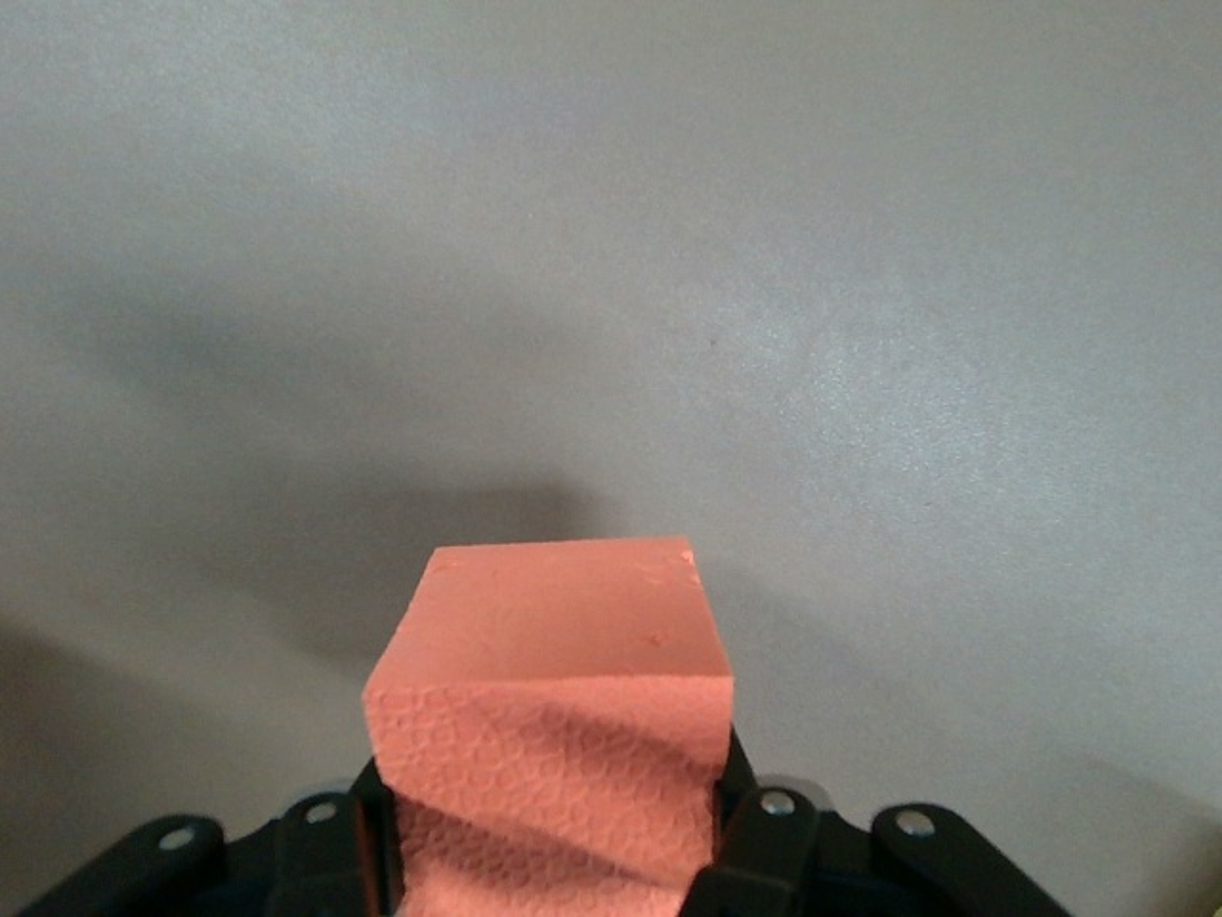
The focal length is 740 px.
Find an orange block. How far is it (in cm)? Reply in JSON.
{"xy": [548, 692], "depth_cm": 11.9}
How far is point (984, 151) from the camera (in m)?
0.212
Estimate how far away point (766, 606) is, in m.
0.230
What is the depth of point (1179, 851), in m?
0.245
